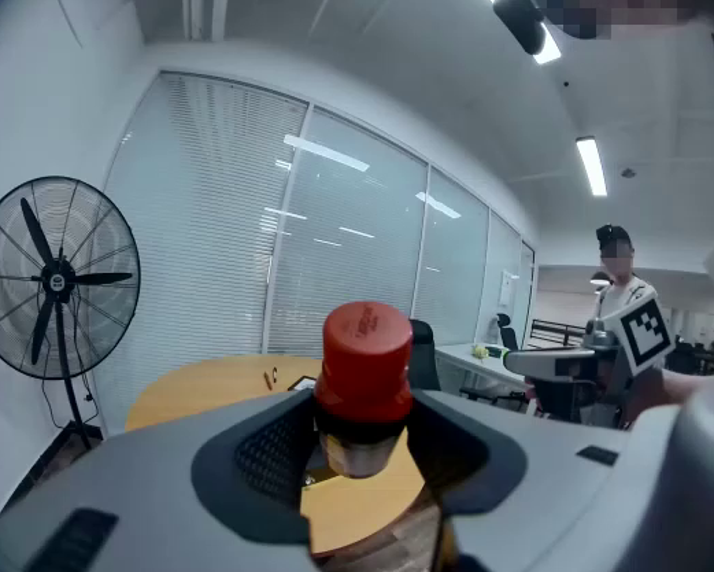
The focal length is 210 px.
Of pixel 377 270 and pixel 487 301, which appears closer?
pixel 377 270

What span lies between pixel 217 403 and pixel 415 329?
1226 millimetres

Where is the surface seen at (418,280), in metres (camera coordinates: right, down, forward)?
(0.504, -0.046, 1.647)

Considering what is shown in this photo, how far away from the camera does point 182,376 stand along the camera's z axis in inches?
24.21

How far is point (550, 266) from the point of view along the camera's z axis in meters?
3.05

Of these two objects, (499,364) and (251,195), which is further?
(499,364)

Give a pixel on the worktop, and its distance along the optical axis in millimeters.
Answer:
[213, 384], 629 millimeters

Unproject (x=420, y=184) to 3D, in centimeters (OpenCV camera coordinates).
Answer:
(53.3, -86.7, 162.4)

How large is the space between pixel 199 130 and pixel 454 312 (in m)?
2.40

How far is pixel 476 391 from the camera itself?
3.677 feet

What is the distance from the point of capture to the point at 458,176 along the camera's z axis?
190.0cm

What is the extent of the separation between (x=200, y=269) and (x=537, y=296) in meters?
4.98

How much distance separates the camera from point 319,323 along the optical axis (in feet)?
4.17

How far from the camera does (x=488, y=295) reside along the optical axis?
2234 mm

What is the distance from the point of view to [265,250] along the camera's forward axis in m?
1.09

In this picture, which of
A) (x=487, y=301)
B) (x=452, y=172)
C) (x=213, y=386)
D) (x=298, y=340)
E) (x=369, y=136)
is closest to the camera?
(x=213, y=386)

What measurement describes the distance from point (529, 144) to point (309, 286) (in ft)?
11.68

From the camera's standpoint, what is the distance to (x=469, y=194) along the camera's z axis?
198.5cm

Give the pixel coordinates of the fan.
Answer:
(51, 279)
